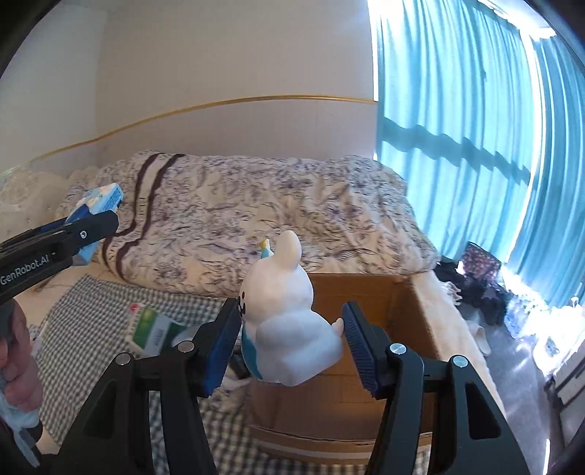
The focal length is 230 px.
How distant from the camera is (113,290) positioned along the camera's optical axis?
55.2cm

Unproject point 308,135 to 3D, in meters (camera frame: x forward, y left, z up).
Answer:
(1.130, -0.089, 0.601)

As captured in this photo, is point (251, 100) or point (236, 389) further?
point (251, 100)

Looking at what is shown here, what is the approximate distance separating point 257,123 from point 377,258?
101.1 cm

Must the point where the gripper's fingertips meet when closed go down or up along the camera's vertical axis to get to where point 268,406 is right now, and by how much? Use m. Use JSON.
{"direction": "down", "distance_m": 0.192}

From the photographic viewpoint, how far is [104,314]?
1.550 ft

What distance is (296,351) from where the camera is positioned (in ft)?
0.292

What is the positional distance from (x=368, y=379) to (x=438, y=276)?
171.8 centimetres

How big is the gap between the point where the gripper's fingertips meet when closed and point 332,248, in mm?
448

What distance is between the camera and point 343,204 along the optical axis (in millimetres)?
636

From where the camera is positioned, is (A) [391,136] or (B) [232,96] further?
(A) [391,136]

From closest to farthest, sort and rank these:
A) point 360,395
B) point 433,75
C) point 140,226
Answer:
1. point 360,395
2. point 140,226
3. point 433,75

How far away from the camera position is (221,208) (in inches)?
29.81

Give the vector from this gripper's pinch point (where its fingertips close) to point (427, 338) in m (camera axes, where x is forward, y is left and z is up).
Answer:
(0.125, -0.186, -0.092)

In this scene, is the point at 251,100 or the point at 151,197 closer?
the point at 151,197

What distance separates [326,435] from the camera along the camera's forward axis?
0.257 meters

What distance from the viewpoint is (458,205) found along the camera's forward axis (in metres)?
1.273

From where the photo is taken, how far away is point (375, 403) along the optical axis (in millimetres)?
294

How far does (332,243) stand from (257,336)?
497 millimetres

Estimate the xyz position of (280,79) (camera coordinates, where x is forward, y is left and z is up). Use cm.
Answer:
(98.8, 6.5, 90.3)

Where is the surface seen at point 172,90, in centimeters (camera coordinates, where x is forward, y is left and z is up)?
(102.5, 75.1, 97.6)

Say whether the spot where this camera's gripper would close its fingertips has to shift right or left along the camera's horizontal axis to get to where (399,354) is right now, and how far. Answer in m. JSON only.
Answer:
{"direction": "right", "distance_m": 0.039}

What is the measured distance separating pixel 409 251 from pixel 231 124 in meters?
1.128

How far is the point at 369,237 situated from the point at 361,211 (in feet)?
0.316

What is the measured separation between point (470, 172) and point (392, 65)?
34.43 inches

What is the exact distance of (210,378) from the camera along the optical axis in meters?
0.068

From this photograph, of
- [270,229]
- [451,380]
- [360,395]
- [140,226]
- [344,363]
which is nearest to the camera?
[451,380]
